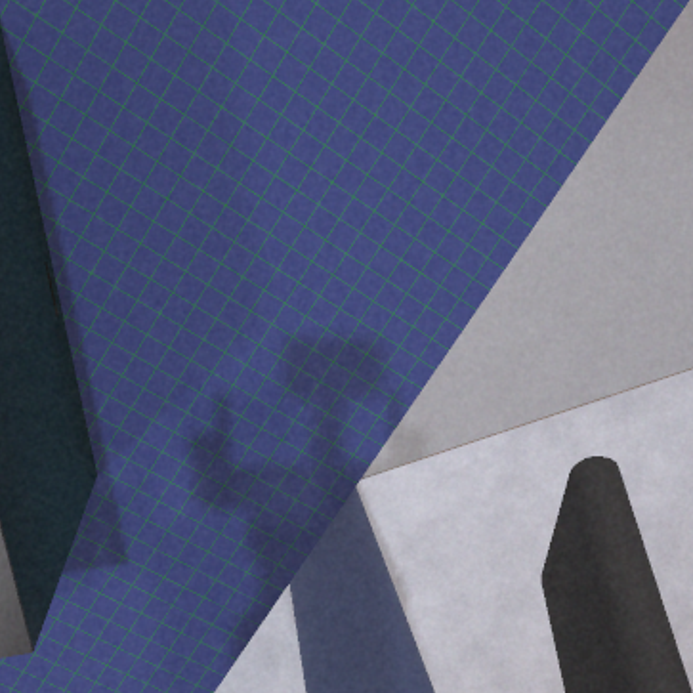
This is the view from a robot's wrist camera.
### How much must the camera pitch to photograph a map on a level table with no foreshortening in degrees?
15 degrees

